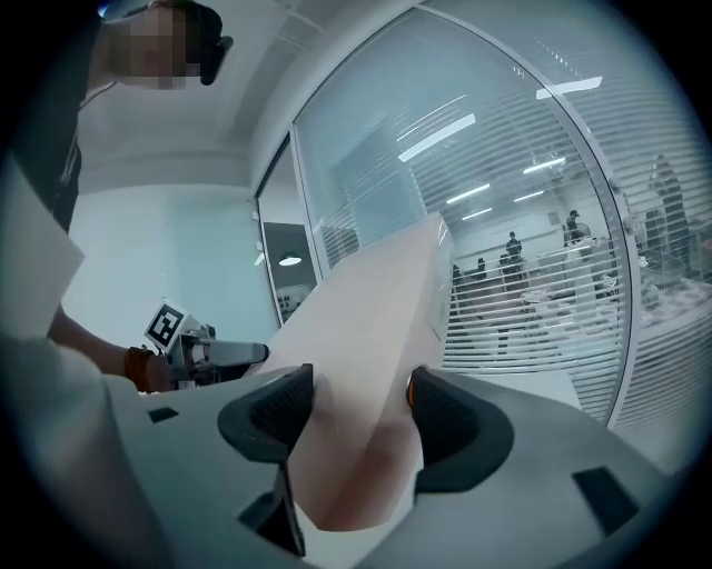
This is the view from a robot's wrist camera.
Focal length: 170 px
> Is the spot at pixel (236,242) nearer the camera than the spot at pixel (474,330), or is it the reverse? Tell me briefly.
the spot at pixel (474,330)
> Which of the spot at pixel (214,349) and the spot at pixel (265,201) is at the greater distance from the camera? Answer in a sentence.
The spot at pixel (265,201), it's more distant.
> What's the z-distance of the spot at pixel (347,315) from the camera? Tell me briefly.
About 14.6 cm from the camera.
